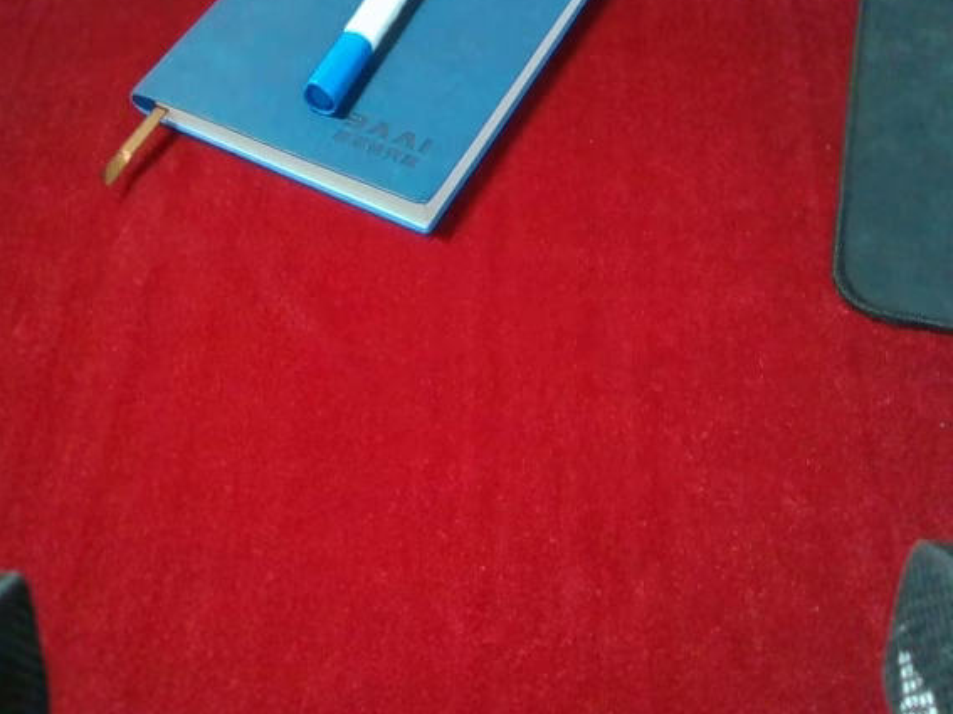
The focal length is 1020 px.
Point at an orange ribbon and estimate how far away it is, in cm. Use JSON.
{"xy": [133, 148], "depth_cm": 47.3}
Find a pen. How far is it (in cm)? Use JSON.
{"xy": [365, 44], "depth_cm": 46.6}
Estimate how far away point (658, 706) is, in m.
0.335
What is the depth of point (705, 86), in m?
0.494
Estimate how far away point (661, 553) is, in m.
0.367
